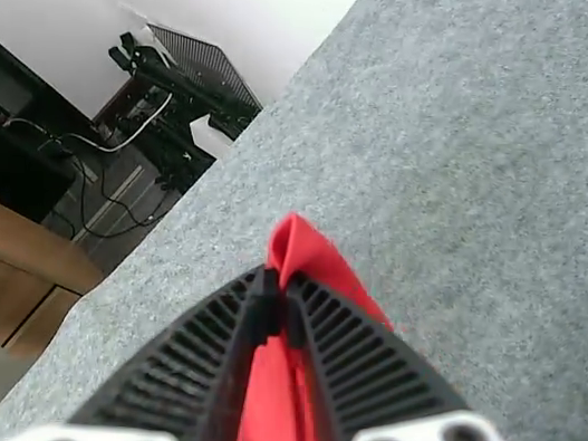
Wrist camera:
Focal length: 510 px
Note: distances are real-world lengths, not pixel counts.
Point [539, 259] is how far from point [27, 6]? Tell me briefly.
About 1.345 m.
So how far away from us is point [533, 1] in this picture? Tell me briefly.
About 0.315 m from the camera.
Work out how far point [27, 6] is from the camera's viewpoint. Tell me briefly.
Looks like 1.225 m.
What's the front-to-back distance from point [461, 338] to point [485, 60], relative to the camera? Tell me briefly.
Around 0.047 m, I think.
Please tell me the depth of point [497, 346] as seen from the camera. Tell me briefly.
About 0.261 m from the camera.
camera to point [413, 317] distance pls
Tell me briefly.
It's about 0.285 m away.
Distance of point [533, 1] relative to point [497, 346]? Tell me briefly.
About 0.217 m.
